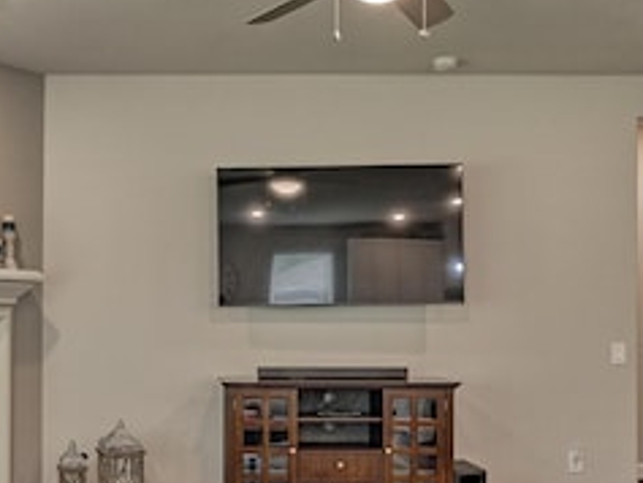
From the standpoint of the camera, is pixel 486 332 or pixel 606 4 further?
pixel 486 332

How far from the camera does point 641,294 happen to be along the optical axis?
6.21m

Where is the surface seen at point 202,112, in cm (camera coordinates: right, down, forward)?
(-76, -78, 471)

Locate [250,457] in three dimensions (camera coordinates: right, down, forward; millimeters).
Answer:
(-409, 1209, 4148)

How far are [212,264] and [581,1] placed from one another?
2.32m

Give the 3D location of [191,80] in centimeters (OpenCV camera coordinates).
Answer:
(-83, -97, 471)

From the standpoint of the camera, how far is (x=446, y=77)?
4.96 meters

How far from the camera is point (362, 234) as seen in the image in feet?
15.2

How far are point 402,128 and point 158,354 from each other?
6.67ft

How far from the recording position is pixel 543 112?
16.6 feet

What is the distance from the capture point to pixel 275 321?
4647 millimetres

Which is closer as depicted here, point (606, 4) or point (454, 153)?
point (606, 4)

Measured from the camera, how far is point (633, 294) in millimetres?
4991

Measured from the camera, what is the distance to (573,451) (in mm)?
4821

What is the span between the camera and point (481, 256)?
16.1ft

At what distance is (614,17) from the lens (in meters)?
4.20

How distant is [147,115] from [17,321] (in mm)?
1484

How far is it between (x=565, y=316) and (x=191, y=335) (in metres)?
2.27

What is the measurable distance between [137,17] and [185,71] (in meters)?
0.87

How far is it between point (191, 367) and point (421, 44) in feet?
7.34
